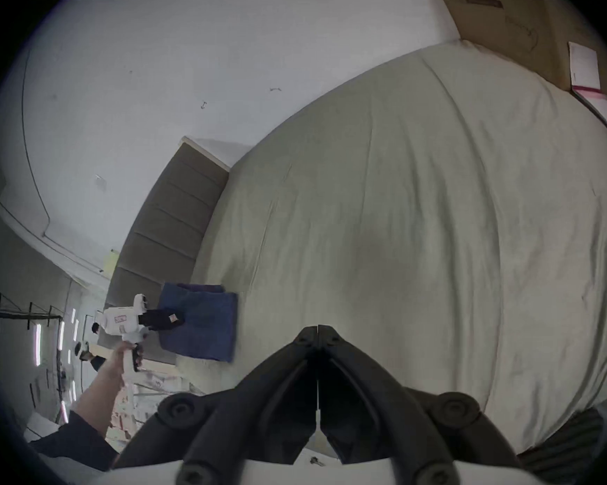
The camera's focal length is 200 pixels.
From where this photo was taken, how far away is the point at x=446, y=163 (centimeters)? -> Roughly 26.1 cm
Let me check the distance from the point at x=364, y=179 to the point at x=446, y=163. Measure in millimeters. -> Roughly 163 mm
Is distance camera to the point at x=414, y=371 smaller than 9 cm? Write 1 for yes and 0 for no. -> 0
